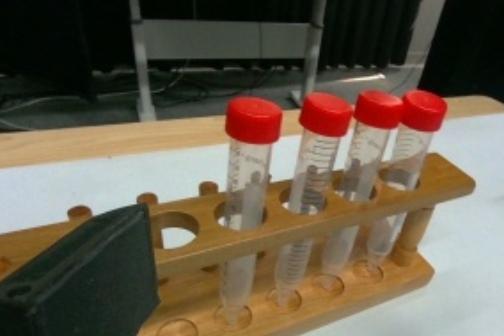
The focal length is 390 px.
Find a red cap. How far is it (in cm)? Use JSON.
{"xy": [252, 112], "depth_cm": 13.9}
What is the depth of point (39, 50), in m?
1.42
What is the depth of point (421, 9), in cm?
244.6
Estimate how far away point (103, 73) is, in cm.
191.8
